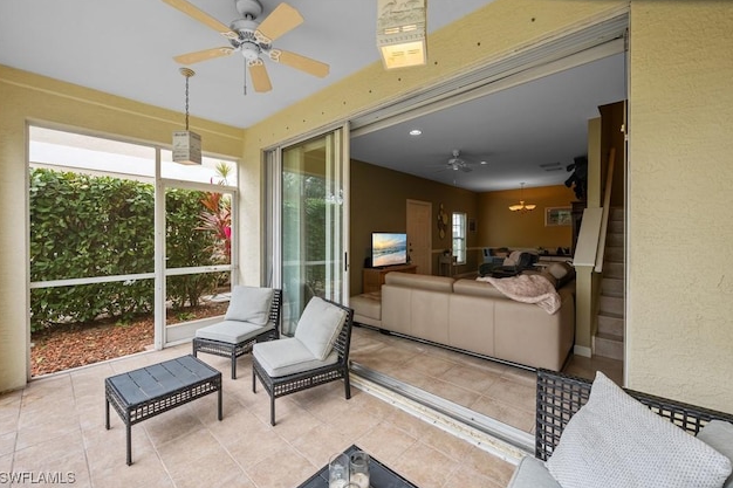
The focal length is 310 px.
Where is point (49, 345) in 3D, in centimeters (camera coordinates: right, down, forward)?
(-321, 103, 314)

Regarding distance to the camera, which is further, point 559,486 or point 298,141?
point 298,141

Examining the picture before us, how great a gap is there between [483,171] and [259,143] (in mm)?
4726

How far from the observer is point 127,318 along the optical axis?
143 inches

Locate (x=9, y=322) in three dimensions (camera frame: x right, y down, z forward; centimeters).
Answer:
(-313, 69, 272)

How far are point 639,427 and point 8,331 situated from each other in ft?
14.4

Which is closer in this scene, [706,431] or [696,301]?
[706,431]

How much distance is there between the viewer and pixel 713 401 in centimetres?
128

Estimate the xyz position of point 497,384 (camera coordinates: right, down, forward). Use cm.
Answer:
(115, 123, 268)

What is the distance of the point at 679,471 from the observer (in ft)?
2.82

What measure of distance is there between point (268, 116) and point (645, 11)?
11.6ft

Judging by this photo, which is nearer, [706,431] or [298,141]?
[706,431]

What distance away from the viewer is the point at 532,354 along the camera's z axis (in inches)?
113

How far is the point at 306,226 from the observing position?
362 centimetres

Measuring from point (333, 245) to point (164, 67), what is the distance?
218cm

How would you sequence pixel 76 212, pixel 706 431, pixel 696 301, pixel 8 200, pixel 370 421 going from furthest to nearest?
pixel 76 212 → pixel 8 200 → pixel 370 421 → pixel 696 301 → pixel 706 431

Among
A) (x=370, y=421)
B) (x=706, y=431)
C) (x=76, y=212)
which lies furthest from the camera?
(x=76, y=212)

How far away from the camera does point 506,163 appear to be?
5.87 metres

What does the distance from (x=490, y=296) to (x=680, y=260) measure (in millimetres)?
1909

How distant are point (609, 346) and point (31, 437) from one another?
4.91 meters

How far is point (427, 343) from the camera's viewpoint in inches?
145

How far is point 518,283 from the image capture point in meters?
3.05

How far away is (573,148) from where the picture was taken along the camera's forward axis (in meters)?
4.86
